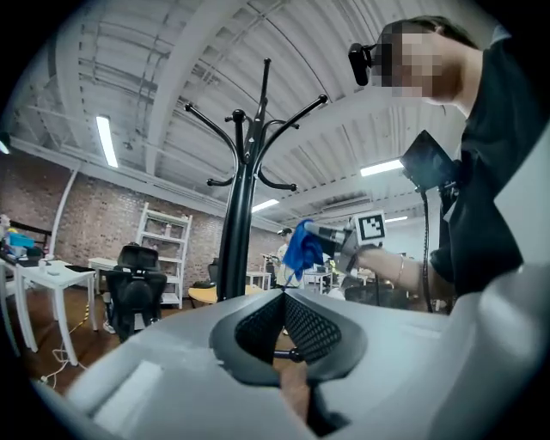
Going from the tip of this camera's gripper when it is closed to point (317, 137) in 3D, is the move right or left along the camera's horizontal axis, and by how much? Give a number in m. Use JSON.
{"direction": "right", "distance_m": 0.564}

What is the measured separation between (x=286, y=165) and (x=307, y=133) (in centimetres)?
100.0

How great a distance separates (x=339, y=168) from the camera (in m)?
2.372

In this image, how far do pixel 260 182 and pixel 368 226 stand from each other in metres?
2.975

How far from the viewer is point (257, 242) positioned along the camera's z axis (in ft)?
15.031

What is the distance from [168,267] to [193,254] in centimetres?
68.2

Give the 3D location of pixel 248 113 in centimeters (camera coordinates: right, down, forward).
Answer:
(-41.8, -145.9, 139.1)

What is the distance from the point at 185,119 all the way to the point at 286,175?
210.2 centimetres

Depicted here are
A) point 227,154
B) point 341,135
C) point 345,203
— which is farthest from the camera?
point 345,203

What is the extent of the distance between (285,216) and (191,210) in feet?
10.023

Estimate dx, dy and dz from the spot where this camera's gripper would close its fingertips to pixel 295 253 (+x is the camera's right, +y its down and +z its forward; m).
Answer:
(0.029, 0.020, 0.208)

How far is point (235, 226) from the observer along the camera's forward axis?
0.226 meters

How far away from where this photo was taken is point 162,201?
2453mm

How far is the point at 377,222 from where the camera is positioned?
23.0 cm

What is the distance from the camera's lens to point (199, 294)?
1204mm

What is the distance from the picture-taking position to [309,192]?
318.7 cm

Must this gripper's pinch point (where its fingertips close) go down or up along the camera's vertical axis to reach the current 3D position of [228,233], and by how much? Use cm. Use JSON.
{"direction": "up", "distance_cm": 3.6}

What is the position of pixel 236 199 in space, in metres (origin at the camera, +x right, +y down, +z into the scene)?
(-0.083, -0.046, 0.239)

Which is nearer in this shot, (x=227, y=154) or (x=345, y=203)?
(x=227, y=154)

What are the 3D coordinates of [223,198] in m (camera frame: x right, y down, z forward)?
(-1.668, -0.750, 3.559)

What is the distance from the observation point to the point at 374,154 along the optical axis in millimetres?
1877

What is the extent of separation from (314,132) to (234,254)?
174.6cm

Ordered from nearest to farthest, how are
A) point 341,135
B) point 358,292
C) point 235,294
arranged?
point 235,294 < point 358,292 < point 341,135

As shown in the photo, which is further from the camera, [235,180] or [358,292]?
[358,292]

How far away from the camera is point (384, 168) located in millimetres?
1430

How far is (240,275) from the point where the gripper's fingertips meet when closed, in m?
0.133
